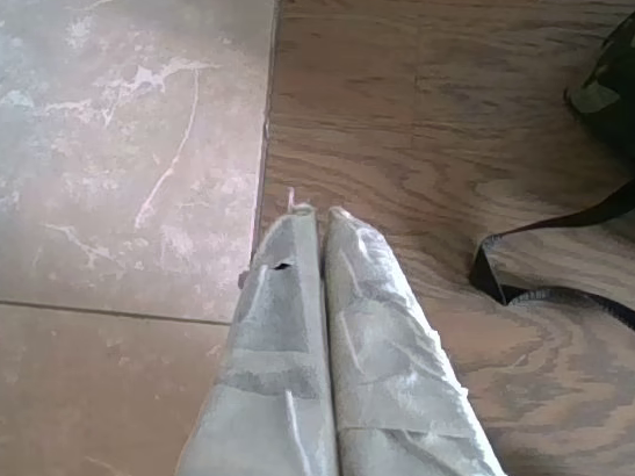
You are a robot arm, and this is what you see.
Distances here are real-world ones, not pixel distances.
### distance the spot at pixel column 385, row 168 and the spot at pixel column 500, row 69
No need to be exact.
14 centimetres

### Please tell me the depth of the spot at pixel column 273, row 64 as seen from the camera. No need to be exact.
68 centimetres

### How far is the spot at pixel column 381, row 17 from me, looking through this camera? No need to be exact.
70 centimetres

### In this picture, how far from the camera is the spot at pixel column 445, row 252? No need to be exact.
66 centimetres

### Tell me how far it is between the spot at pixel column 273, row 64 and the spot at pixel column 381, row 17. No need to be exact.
11 centimetres

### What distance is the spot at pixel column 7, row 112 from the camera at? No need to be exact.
65 centimetres

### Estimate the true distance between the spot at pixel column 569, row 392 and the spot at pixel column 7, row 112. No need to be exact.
54 centimetres

